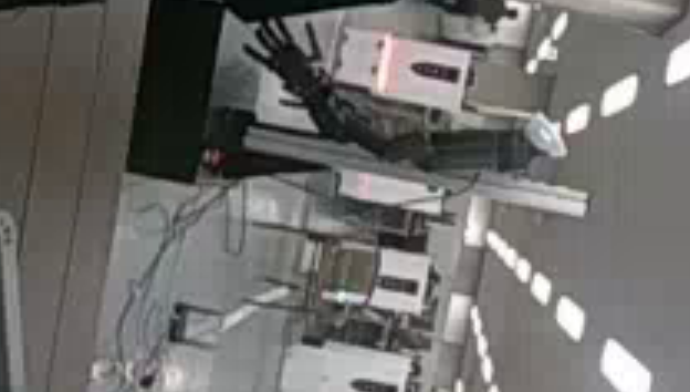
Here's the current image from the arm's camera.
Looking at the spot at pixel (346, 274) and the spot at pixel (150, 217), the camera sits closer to the spot at pixel (150, 217).
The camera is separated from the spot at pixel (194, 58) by 2.34 m.
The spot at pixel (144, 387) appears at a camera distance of 3.17 m.
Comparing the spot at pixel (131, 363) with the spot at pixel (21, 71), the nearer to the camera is the spot at pixel (21, 71).
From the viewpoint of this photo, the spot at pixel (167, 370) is 3.40 m away.
